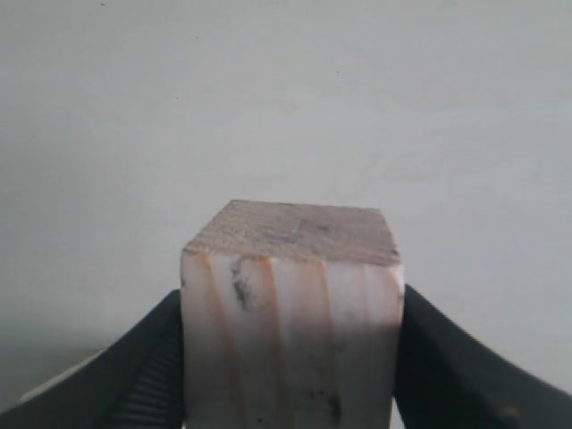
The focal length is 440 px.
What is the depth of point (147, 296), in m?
0.303
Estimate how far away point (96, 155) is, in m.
0.307
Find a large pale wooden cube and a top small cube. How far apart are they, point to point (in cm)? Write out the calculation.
Large pale wooden cube: pixel (292, 290), depth ~ 8.9 cm
Top small cube: pixel (248, 228), depth ~ 10.7 cm
Offset in the image plane ~ 1.5 cm
Depth offset = 10.7 - 8.9 = 1.8 cm
Total distance = sqrt(offset in the image plane**2 + depth offset**2) = sqrt(1.5**2 + 1.8**2) = 2.3 cm
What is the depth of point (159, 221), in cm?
30.0
